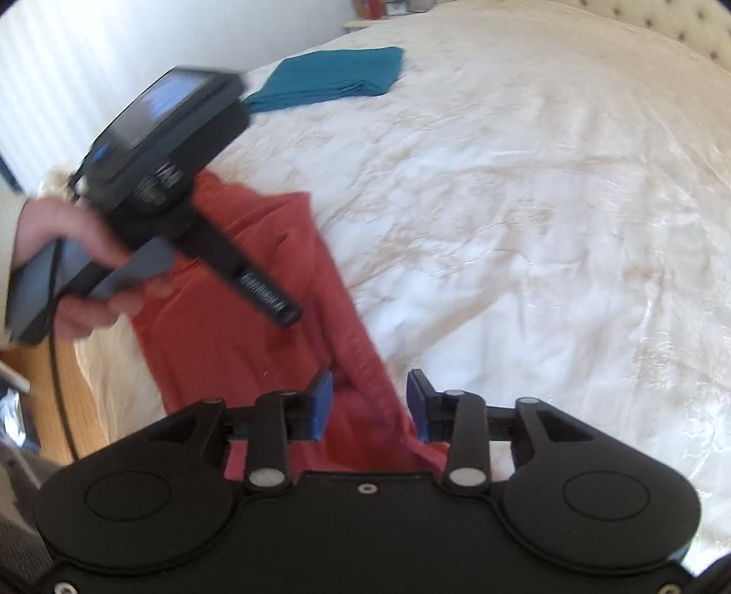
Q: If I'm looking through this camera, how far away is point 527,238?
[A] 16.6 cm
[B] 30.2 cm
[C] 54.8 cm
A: B
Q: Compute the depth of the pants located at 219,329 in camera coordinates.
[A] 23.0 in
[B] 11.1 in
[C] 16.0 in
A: B
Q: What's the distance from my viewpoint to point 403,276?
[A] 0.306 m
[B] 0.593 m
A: A
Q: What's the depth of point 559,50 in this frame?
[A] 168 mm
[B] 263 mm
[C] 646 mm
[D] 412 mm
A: C
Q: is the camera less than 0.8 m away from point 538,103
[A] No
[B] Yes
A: B
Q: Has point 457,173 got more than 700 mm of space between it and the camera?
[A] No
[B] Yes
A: A
